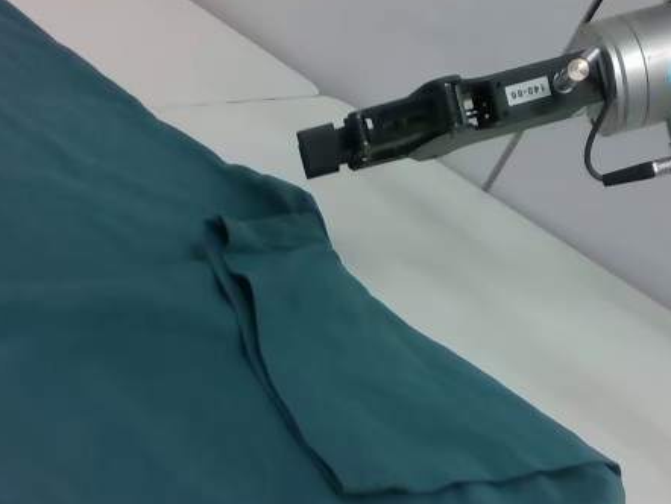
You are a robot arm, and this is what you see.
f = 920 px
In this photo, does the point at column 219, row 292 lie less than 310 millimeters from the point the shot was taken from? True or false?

False

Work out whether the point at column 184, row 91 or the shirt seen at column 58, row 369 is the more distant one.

Looks like the point at column 184, row 91.

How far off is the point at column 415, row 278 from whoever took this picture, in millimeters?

I'd estimate 593 millimeters.

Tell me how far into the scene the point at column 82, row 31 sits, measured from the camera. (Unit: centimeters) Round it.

Maybe 71 centimeters.

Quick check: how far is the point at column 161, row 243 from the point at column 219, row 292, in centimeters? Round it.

Around 4 centimeters, point to point.

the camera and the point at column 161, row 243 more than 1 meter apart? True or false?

False

